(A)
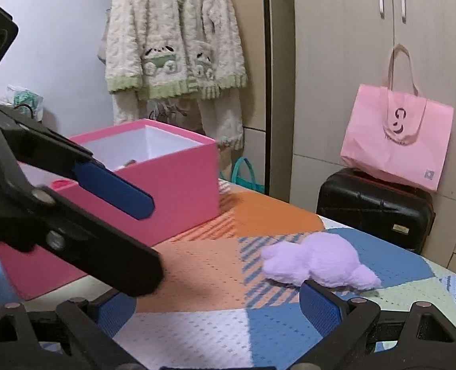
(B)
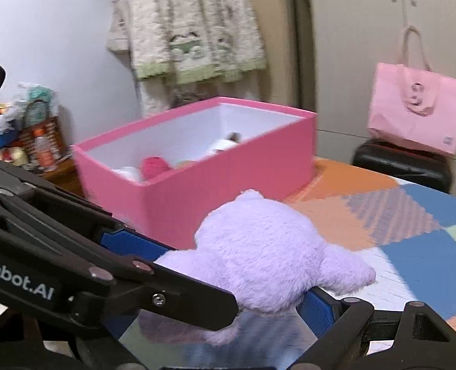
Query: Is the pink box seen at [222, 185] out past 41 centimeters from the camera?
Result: no
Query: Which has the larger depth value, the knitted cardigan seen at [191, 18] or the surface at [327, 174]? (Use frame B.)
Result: knitted cardigan seen at [191, 18]
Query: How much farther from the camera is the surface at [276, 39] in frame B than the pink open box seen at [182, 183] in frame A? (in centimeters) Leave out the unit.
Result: 83.3
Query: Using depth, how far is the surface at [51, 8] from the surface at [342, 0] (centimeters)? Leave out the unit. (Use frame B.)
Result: 127.7
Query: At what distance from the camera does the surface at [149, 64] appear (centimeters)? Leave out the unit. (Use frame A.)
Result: 95.9
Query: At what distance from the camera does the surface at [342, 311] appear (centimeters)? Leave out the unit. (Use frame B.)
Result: 9.7
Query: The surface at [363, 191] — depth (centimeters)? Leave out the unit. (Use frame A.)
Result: 79.0
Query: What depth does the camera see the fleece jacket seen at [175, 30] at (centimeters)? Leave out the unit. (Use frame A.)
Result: 96.2
